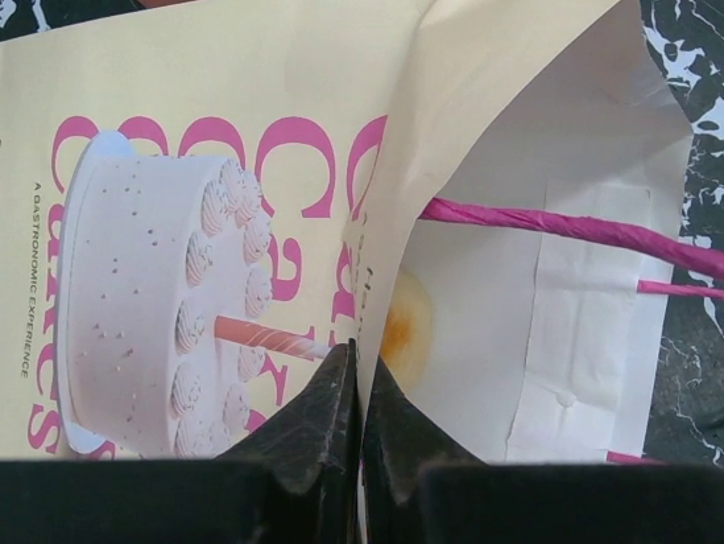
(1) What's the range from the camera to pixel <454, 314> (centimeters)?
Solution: 24.8 centimetres
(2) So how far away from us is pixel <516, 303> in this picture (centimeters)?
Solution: 24.4 centimetres
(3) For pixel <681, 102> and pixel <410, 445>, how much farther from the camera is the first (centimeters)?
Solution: 21.0 centimetres
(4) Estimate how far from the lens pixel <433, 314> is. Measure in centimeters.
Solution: 24.8 centimetres
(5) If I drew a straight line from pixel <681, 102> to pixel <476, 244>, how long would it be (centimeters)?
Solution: 14.5 centimetres
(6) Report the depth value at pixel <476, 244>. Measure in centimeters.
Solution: 24.5 centimetres
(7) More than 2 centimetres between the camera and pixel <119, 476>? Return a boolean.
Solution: true
